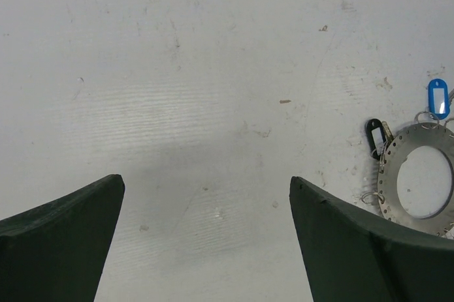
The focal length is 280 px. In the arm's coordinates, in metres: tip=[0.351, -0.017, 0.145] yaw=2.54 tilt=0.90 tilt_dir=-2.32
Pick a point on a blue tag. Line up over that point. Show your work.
Blue tag: pixel (437, 99)
Spot straight below the gripper: (186, 166)
Error right in the picture: about 0.297 m
Error up in the picture: about 0.079 m
Picture right, in the arm's axes = (cos(yaw), sin(yaw)) = (cos(2.54), sin(2.54)) = (-0.824, 0.566)
Picture up, in the arm's axes = (-sin(yaw), cos(yaw)) = (-0.566, -0.824)
Move = error right * picture right + error up * picture up = 0.297 * (-0.824, 0.566) + 0.079 * (-0.566, -0.824) = (-0.289, 0.103) m
New position = tip + move = (0.351, -0.017) + (-0.289, 0.103) = (0.062, 0.086) m
Length of the move = sqrt((-0.289)^2 + 0.103^2) = 0.307 m
Already lined up (within 0.02 m)? 0.307 >= 0.02, so no
